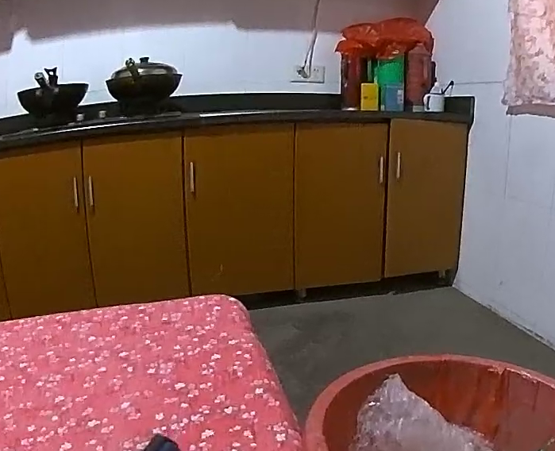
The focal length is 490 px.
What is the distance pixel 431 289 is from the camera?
2070 mm

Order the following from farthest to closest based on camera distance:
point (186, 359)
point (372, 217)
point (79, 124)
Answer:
point (372, 217) > point (79, 124) > point (186, 359)

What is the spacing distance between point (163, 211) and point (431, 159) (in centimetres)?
108.5

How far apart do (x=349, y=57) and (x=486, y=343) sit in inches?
56.97

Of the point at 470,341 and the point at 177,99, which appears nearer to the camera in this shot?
the point at 470,341

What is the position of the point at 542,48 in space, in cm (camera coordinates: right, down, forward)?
(85.6, -64.8, 141.5)

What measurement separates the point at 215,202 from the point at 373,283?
2.657 ft

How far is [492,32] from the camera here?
173.4 centimetres

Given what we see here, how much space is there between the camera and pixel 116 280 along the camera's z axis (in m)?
1.79

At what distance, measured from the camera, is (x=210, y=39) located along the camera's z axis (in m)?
2.20

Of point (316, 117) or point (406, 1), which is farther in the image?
point (406, 1)

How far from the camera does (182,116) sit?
1.73m

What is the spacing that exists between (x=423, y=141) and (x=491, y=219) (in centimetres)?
42.3

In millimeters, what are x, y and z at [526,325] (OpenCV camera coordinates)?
(913, 357, 1598)

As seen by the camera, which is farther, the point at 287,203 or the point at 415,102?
the point at 415,102

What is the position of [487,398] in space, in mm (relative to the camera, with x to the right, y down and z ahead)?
(226, 187, 469)

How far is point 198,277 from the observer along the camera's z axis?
185.6 cm

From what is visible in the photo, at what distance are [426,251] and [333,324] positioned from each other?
563 millimetres

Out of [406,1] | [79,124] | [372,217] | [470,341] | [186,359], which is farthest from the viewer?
[406,1]

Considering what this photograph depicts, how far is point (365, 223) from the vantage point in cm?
194.2

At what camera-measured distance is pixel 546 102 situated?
1.42 metres

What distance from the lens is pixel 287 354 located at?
5.130 ft

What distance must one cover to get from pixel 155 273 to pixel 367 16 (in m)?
1.61
